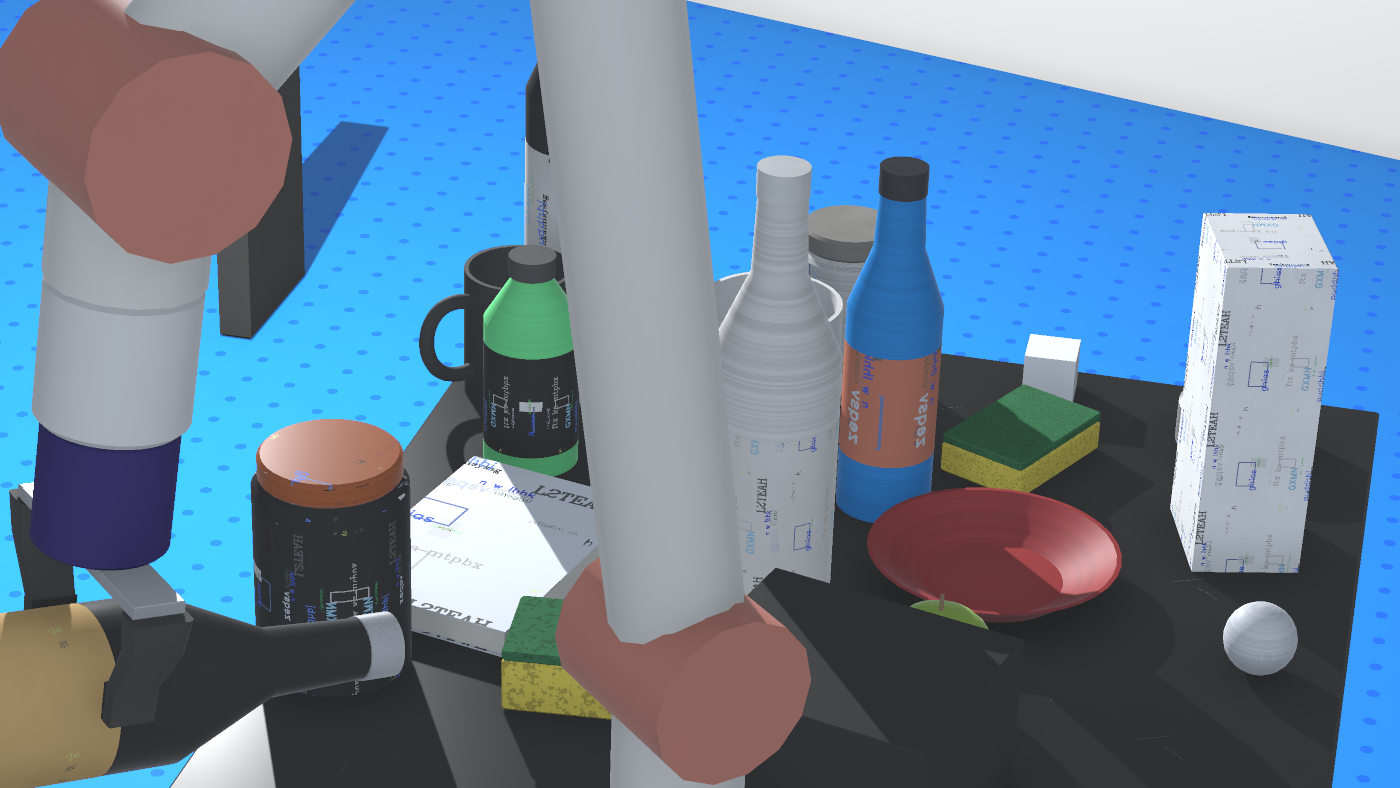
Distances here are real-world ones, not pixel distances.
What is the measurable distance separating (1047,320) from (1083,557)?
2.003 metres

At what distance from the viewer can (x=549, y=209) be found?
2.183 metres

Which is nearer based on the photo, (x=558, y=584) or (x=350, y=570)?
(x=350, y=570)

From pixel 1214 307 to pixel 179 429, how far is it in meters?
0.789

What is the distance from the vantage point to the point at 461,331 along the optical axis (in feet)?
12.777

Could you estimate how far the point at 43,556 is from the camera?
143.4 centimetres

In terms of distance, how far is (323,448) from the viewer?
1815 millimetres

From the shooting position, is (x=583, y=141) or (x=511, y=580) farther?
(x=511, y=580)

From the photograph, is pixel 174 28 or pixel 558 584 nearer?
pixel 174 28

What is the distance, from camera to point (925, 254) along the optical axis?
6.510ft

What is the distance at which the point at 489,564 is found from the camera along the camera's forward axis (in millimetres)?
1947

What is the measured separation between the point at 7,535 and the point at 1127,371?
1.319 metres

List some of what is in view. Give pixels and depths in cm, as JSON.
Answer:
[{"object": "jar", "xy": [332, 532], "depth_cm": 178.6}, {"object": "sponge", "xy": [1020, 440], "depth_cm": 208.9}]

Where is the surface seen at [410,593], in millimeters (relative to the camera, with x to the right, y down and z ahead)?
(-165, 114, 1853)

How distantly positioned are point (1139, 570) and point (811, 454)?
0.281 metres

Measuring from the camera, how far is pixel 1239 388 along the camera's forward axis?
1.943 metres

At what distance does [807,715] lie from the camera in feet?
5.500

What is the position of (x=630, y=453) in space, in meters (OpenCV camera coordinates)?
(-0.032, 0.027, 1.502)
